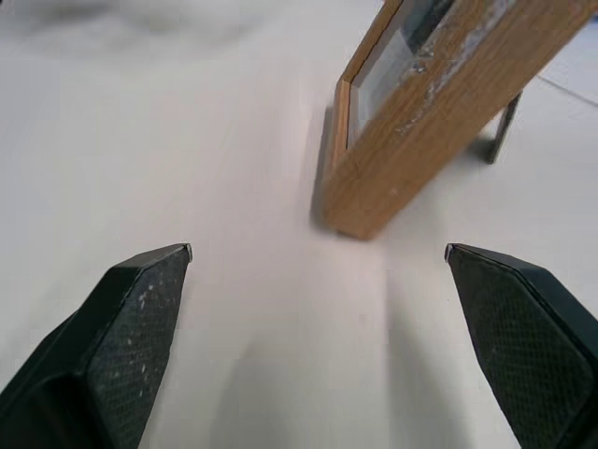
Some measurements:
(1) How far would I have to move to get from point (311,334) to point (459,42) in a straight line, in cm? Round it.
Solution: 10cm
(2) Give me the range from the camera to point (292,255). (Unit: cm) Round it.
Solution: 15cm
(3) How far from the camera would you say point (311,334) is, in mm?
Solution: 127mm
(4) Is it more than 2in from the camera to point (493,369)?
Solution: Yep
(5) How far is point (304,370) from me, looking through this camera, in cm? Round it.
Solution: 12cm
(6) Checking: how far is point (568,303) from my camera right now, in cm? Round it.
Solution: 6cm
